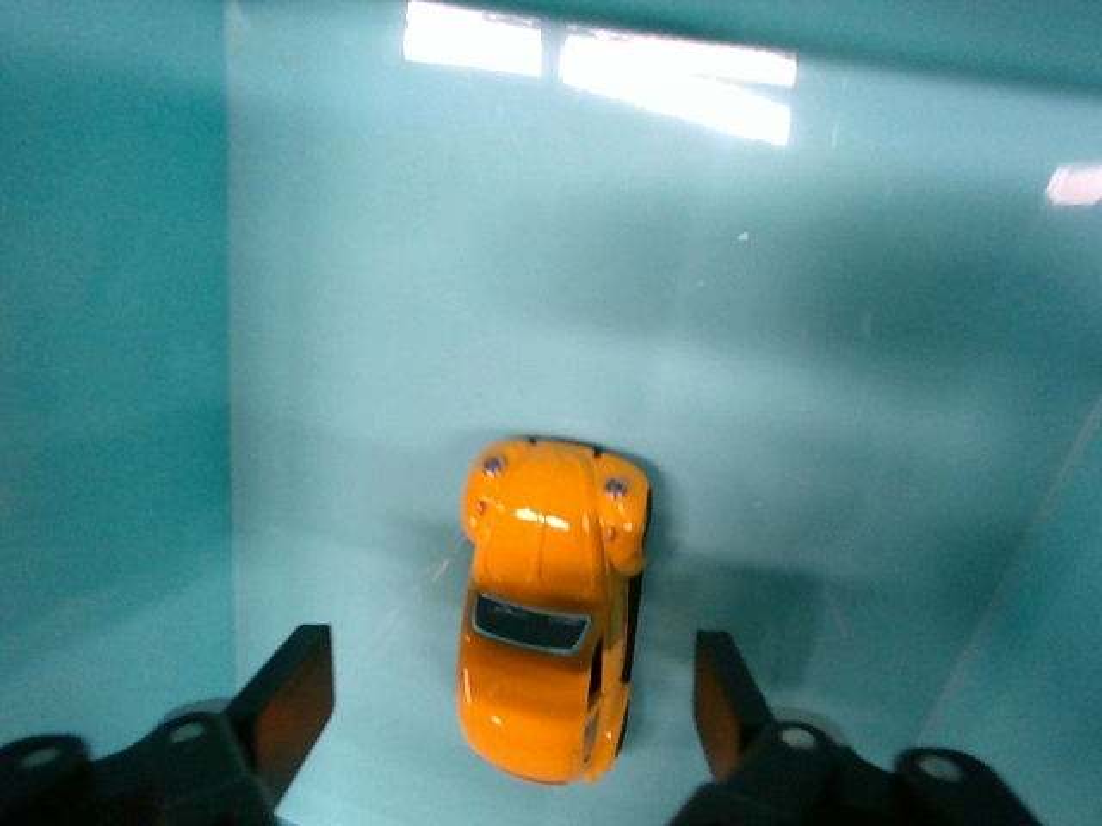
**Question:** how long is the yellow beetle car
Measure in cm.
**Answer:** 8.3

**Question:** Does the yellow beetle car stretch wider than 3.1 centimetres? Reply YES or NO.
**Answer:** YES

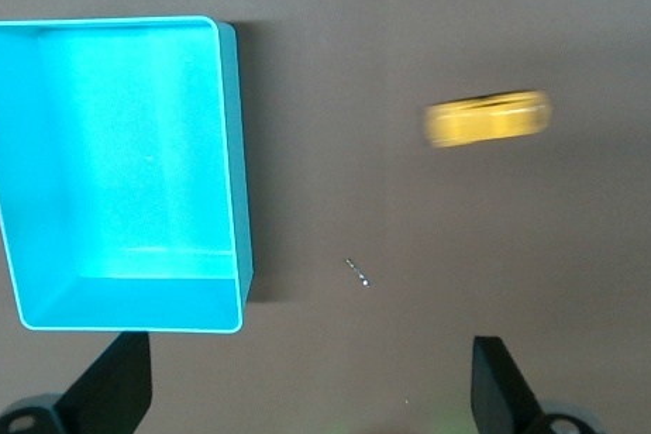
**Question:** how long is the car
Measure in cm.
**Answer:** 12.9

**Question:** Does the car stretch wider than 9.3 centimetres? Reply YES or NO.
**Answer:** NO

